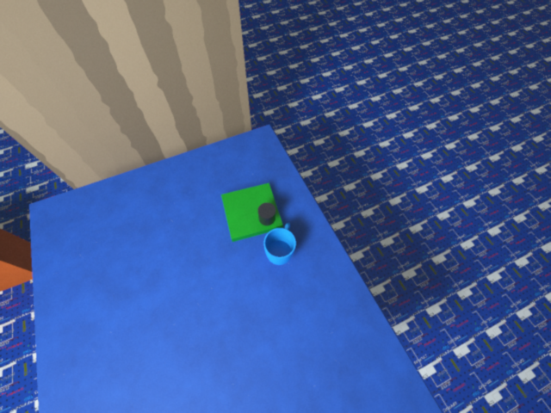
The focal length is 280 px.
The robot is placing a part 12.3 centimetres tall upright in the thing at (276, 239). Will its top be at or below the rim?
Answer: no
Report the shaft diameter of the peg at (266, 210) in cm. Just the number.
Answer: 4.4
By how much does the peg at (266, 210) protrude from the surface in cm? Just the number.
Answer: 4.3
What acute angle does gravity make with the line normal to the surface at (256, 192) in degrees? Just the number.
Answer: 0
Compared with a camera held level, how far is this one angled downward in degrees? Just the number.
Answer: 62
